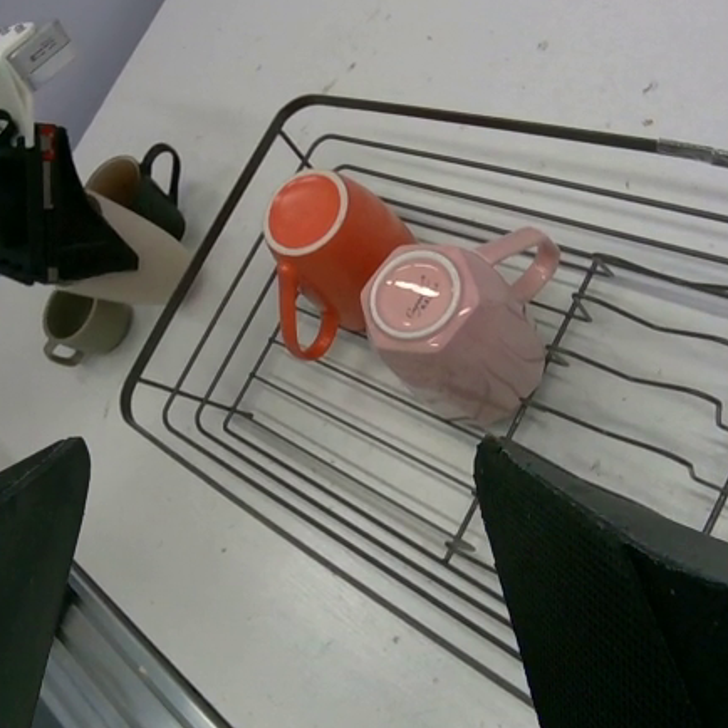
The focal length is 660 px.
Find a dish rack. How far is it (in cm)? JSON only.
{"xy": [670, 398], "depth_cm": 37.1}
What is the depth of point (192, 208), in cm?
62.4
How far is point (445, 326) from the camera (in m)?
0.309
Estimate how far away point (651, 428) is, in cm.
37.1
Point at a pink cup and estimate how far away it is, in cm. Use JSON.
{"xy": [450, 327], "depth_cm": 30.9}
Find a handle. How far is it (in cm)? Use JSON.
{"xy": [525, 239], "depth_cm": 35.2}
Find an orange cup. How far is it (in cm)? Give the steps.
Location: (331, 230)
Edge pixels: (282, 331), (362, 186)
Apparent size = √((362 - 282)² + (331 - 186)²) = 166 px
Real size ≈ 10.1 cm
Depth = focal length × real size / apparent size = 660 × 10.1 / 166 = 40.2 cm
